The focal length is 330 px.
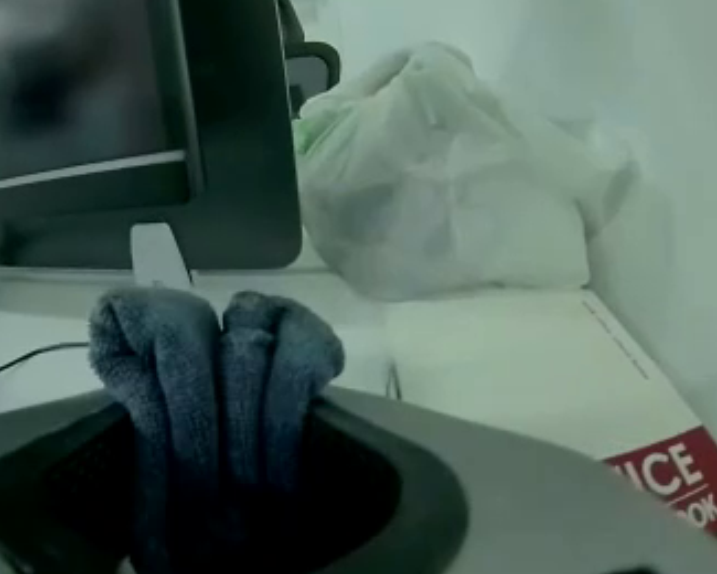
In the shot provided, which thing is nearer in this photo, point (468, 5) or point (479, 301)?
point (479, 301)

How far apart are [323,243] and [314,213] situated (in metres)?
0.024

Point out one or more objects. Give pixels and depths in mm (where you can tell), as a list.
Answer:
- folded dark blue-grey cloth [212, 409]
- white plastic bag [459, 177]: 204 mm

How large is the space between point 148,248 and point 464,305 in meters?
0.206

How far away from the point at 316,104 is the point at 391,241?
0.576 feet

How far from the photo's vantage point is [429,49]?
24.1 centimetres

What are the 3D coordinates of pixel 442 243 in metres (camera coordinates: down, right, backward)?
(-0.024, 0.049, -0.205)

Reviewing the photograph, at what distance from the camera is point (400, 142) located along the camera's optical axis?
0.718 feet

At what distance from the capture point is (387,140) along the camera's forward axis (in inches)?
8.71

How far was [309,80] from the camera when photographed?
0.813 m

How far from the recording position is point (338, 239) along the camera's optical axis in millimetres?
241

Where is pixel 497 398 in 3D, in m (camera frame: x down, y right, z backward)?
(0.050, 0.064, -0.160)

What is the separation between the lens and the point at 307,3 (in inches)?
90.57

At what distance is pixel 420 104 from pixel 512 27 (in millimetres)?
185

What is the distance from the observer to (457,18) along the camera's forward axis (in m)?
0.402

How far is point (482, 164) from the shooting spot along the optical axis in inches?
8.09
